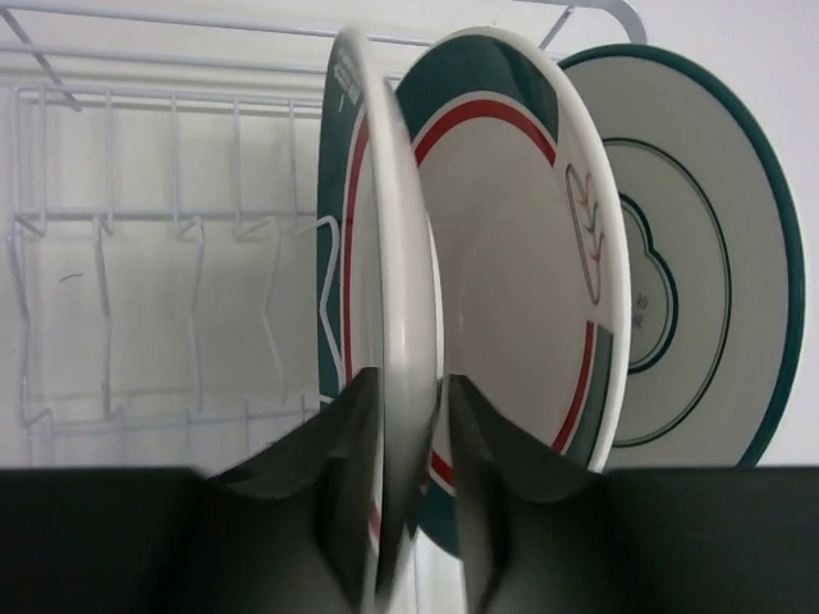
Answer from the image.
Camera view: the pale plate at pixel (714, 243) left or right of the gripper?
A. left
B. right
B
Compute the distance along the gripper's forward axis from the finger tips to the pale plate at pixel (714, 243).
A. 0.4 cm
B. 0.9 cm
C. 2.0 cm
D. 4.3 cm
D
